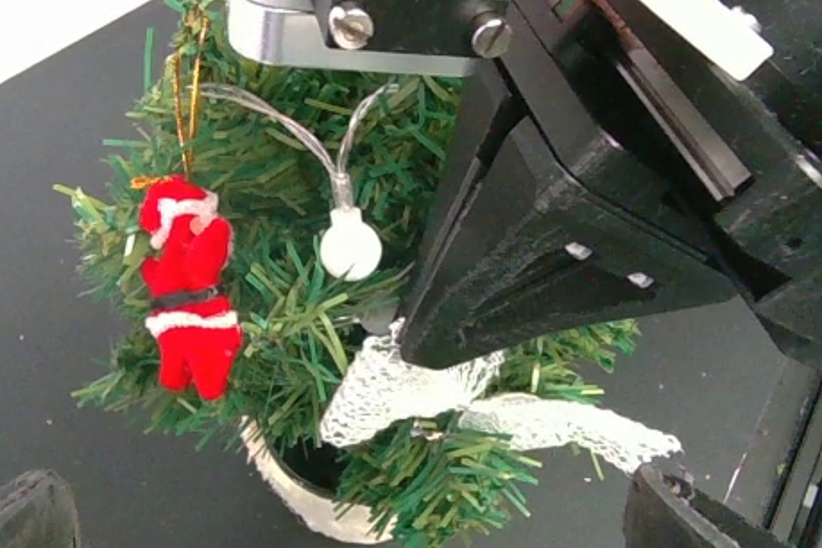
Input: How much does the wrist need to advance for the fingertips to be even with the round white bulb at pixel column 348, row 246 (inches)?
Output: 3.3 in
